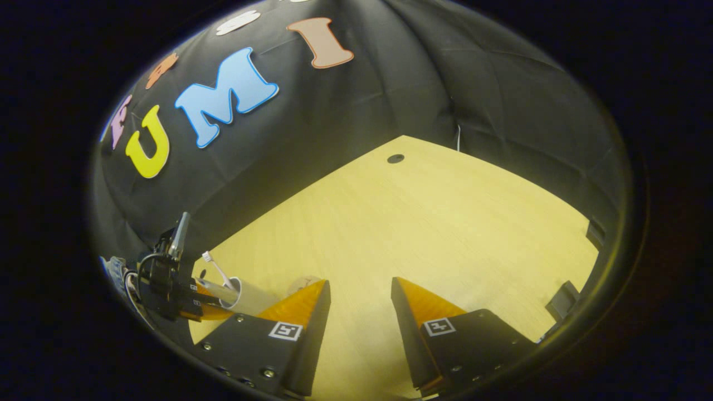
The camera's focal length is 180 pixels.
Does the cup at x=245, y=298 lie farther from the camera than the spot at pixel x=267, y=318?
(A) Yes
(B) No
A

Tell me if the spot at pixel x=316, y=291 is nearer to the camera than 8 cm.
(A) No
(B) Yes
A

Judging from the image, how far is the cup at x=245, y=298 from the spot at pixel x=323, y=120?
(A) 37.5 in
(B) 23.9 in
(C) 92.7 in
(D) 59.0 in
B

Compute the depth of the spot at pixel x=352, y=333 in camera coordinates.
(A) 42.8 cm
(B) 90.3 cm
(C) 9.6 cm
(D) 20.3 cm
D

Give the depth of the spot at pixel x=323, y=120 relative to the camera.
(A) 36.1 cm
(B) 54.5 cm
B

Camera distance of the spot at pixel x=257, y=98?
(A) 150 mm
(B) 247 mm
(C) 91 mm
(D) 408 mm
D

